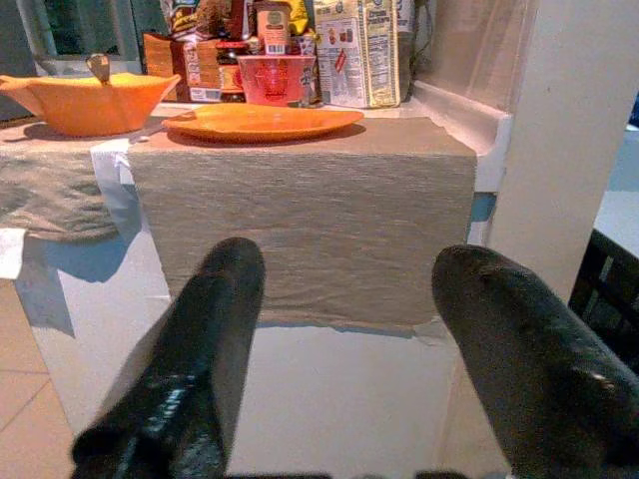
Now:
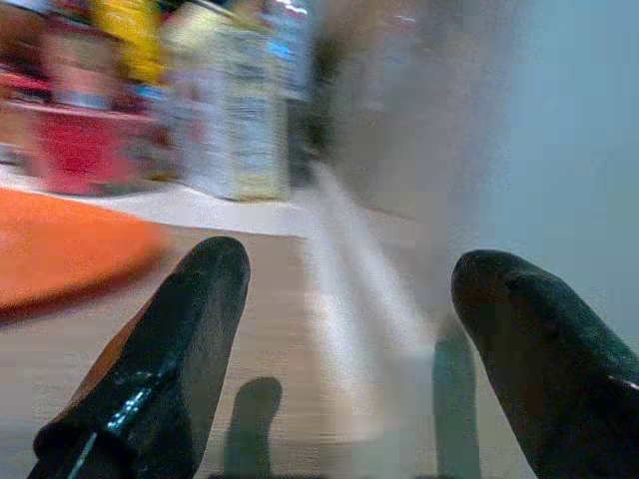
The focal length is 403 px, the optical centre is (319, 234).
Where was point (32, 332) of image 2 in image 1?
[337, 141]
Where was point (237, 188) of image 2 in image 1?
[371, 99]
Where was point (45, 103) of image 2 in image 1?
[252, 54]
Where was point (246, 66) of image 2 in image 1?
[373, 11]
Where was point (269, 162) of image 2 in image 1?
[390, 79]
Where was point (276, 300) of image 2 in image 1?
[429, 132]
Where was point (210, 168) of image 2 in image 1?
[351, 87]
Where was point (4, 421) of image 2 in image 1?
[359, 152]
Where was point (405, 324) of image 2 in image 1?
[499, 110]
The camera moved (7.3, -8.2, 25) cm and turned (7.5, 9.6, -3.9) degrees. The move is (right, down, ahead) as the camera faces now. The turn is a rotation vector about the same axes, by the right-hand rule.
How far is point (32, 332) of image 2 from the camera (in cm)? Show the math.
In image 1: (337, 141)
Lens distortion: small
Corrected for the turn = (337, 141) rotated by (-7.5, -9.6, 3.9) degrees = (274, 194)
Parallax in x = 274 - 32 = 242 px
Pixels from centre = 274 - 319 = -45 px
Depth = (focal length * move right - pixels from centre * move ahead) / parallax = (403 * 7.3 - (-45) * 25) / 242 = (2941.9 - (-1125)) / 242 = 4066.9 / 242 = 16.8 cm
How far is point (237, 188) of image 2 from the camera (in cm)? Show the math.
In image 1: (371, 99)
Lens distortion: small
Corrected for the turn = (371, 99) rotated by (-7.5, -9.6, 3.9) degrees = (309, 158)
Parallax in x = 309 - 237 = 72 px
Pixels from centre = 309 - 319 = -10 px
Depth = (focal length * move right - pixels from centre * move ahead) / parallax = (403 * 7.3 - (-10) * 25) / 72 = (2941.9 - (-250)) / 72 = 3191.9 / 72 = 44.3 cm
